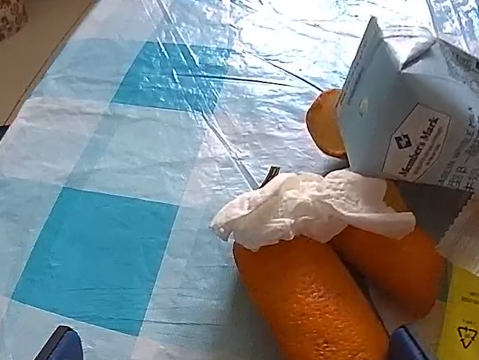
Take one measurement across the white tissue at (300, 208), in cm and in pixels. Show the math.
Actual span ≈ 5.6 cm
Opposite edges: (214, 216), (384, 201)
Span in pixels = √((384 − 214)² + (216 − 201)²) = 171 px
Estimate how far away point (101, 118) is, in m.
0.206
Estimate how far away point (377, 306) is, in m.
0.142
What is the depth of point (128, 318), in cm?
14.7
